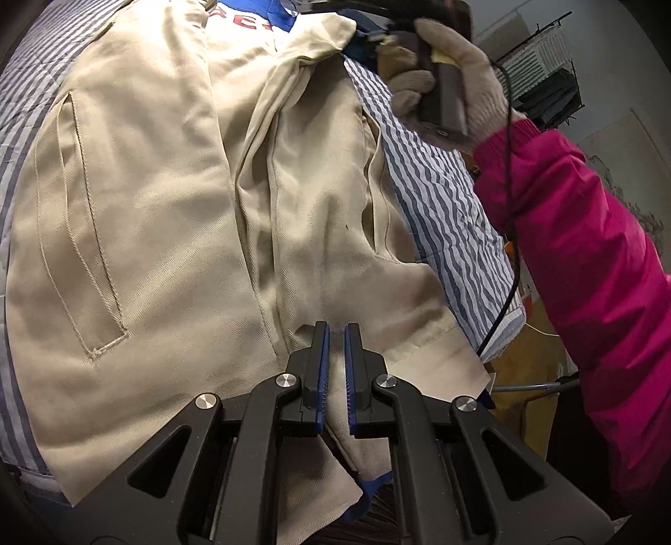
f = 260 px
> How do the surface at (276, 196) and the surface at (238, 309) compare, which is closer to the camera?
The surface at (238, 309)
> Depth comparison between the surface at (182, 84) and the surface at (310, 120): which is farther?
The surface at (310, 120)
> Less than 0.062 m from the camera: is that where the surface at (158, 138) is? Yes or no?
No
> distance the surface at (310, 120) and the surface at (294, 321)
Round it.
0.15 m
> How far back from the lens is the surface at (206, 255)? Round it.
0.10 m
